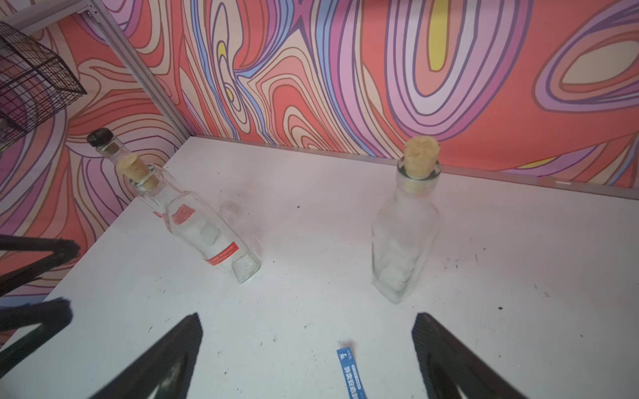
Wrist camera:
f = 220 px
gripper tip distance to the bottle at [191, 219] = 25.3 cm
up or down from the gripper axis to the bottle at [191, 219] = down
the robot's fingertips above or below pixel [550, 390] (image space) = above
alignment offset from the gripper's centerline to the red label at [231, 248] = left 12.5 cm, down 13.9 cm
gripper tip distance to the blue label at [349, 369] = 29.3 cm
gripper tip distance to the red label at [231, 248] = 29.2 cm
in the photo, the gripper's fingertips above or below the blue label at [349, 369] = above
